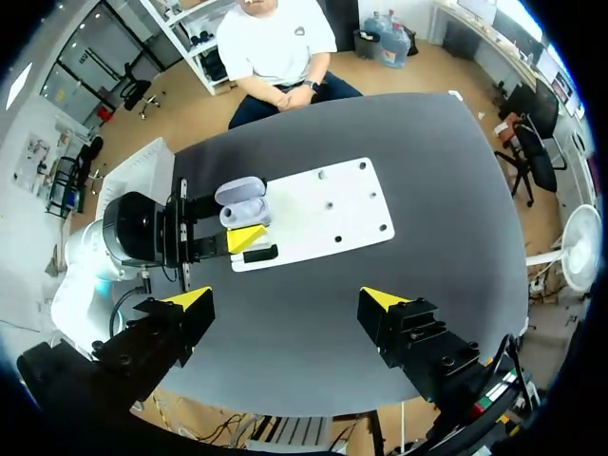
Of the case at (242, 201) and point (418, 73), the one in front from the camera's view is the case at (242, 201).
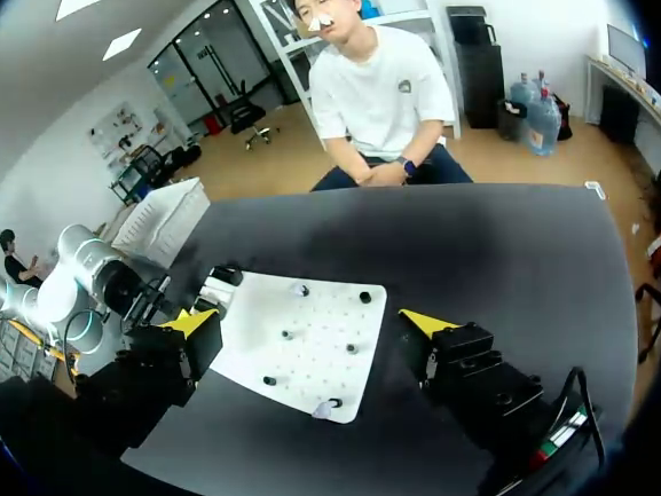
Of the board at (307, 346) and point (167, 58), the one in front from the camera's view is the board at (307, 346).
